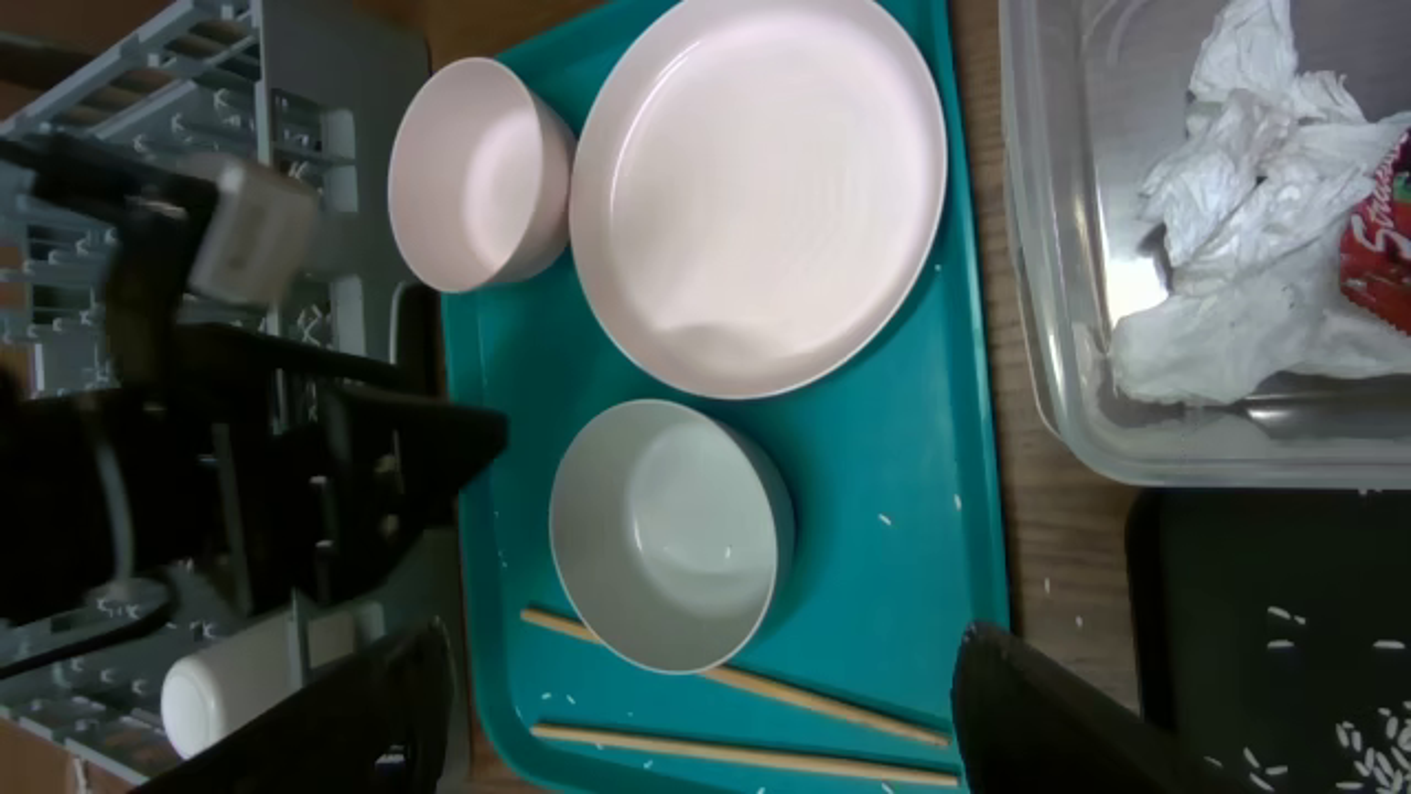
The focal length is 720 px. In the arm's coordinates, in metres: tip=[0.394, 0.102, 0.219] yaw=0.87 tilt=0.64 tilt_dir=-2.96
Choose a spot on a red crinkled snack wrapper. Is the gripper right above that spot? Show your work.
Red crinkled snack wrapper: pixel (1374, 276)
Going straight down, the gripper lands at: (975, 465)
Gap right in the image ≈ 0.106 m
Gap up in the image ≈ 0.063 m
Image right, in the arm's axes = (cos(yaw), sin(yaw)) = (cos(0.87), sin(0.87)) = (0.645, 0.764)
Image up, in the arm's axes = (-sin(yaw), cos(yaw)) = (-0.764, 0.645)
Move = gap right * image right + gap up * image up = 0.106 * (0.645, 0.764) + 0.063 * (-0.764, 0.645) = (0.020, 0.122) m
New position = tip + move = (0.394, 0.102) + (0.020, 0.122) = (0.414, 0.224) m
Length of the move = sqrt(0.020^2 + 0.122^2) = 0.124 m
Lined up (within 0.02 m)? 0.124 >= 0.02, so no
